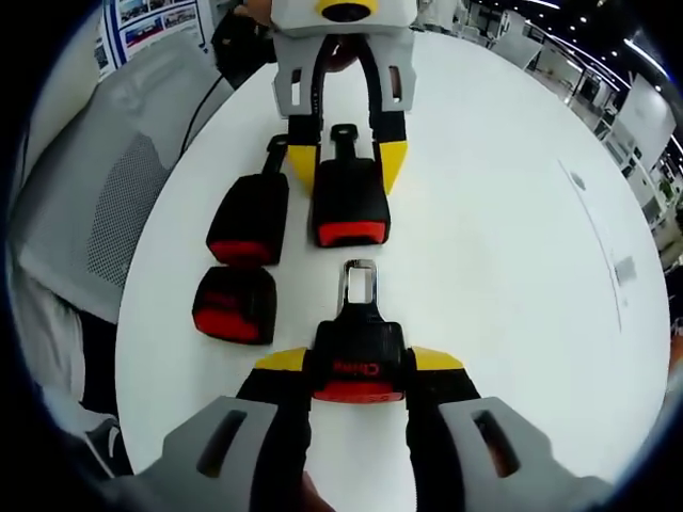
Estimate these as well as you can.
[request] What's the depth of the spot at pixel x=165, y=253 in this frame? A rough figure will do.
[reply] The camera is 16 centimeters from the spot at pixel x=165, y=253.
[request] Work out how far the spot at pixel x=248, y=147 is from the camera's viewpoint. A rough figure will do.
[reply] Around 22 centimeters.
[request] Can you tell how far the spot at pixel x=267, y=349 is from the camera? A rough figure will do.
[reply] About 13 centimeters.
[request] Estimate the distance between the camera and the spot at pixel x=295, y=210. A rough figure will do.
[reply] 18 centimeters from the camera.
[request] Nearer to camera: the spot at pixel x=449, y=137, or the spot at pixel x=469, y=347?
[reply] The spot at pixel x=469, y=347 is closer to the camera.
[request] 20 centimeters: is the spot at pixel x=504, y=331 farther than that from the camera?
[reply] no
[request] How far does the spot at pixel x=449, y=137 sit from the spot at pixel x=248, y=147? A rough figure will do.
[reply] I get 25 centimeters.
